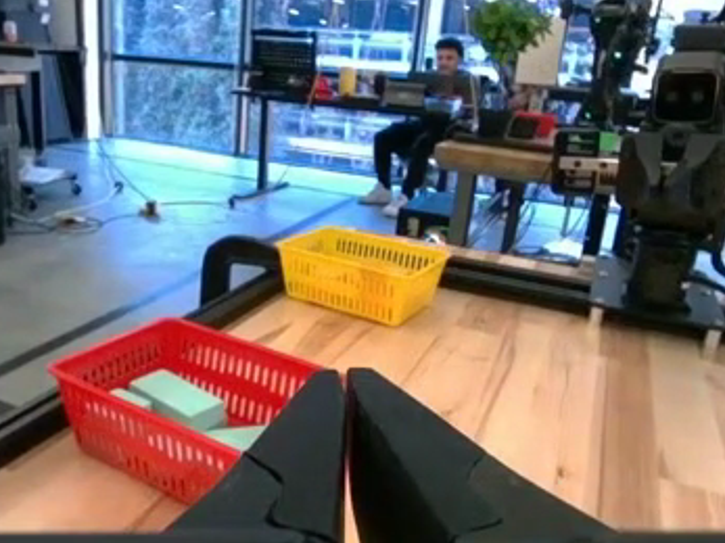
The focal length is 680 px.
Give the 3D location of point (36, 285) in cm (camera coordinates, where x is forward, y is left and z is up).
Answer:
(279.1, 141.8, -5.9)

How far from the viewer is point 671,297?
72.6 cm

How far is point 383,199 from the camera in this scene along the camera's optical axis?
13.957ft

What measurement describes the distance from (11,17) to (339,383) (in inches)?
183.32

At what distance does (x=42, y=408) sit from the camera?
410 millimetres

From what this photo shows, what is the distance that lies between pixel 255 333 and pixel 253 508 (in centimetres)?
55.9

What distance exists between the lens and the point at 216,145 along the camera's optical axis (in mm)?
5062

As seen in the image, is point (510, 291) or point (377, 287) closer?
point (377, 287)

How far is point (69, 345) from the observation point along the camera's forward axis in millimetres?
2294

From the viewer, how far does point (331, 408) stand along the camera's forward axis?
89 millimetres

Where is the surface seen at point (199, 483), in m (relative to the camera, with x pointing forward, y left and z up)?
(0.355, 0.088, -0.114)

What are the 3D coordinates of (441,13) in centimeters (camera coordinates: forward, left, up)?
(431.7, -47.7, 160.4)

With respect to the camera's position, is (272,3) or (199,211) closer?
(199,211)

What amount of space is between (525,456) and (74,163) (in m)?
4.777

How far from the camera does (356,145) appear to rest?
4.748 metres

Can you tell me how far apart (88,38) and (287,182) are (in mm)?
1775

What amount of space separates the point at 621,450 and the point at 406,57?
4.230 meters

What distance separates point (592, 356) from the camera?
0.648 meters

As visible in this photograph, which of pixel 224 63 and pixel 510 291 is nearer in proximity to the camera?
pixel 510 291

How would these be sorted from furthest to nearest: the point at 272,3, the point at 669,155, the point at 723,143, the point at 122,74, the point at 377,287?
the point at 122,74 > the point at 272,3 > the point at 377,287 > the point at 669,155 > the point at 723,143

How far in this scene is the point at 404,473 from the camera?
0.237 ft

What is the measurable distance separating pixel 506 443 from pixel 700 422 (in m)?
0.169

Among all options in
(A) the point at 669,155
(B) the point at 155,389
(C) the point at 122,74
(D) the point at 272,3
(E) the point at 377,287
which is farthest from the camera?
(C) the point at 122,74
